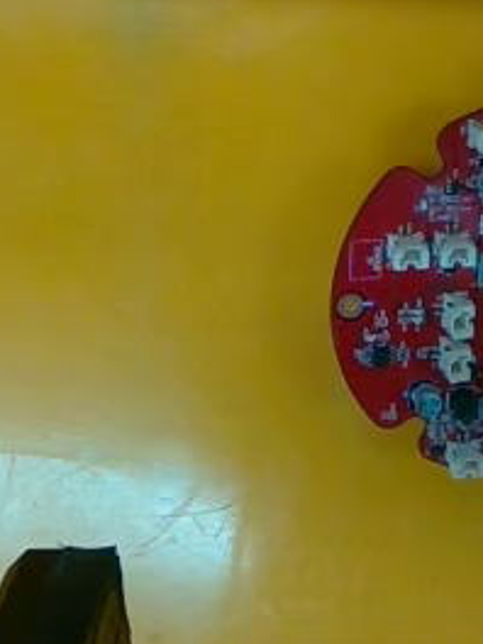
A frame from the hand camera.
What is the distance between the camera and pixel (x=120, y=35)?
209 millimeters
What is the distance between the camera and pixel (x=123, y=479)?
259 millimeters
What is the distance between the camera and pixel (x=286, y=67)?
210 millimeters
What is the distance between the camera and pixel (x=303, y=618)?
275 millimeters
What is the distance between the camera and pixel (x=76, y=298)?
238 millimeters
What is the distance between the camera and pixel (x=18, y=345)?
245 millimeters
